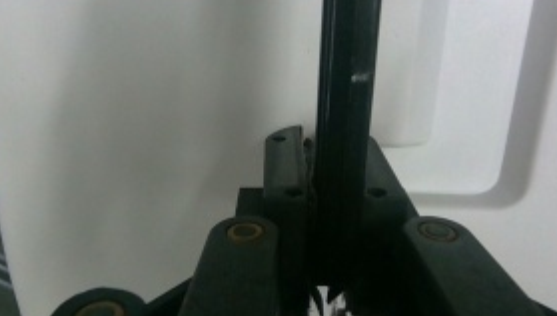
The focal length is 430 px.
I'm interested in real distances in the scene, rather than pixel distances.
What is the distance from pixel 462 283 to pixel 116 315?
4.9 centimetres

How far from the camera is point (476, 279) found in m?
0.07

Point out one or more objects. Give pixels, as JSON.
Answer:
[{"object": "black handle", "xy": [348, 61]}, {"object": "white lid", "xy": [152, 61]}]

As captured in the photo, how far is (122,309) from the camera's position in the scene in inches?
2.40

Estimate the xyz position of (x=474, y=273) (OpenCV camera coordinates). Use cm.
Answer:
(3.0, 1.7, 6.6)

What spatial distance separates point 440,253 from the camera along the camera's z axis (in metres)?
0.07

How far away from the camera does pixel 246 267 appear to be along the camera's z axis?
6.7cm

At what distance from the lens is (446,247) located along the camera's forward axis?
7.2cm

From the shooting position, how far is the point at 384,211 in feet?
0.27

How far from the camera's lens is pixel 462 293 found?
61mm

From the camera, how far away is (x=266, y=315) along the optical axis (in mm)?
57

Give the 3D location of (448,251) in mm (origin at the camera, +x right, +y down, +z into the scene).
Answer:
(28, 15, 71)
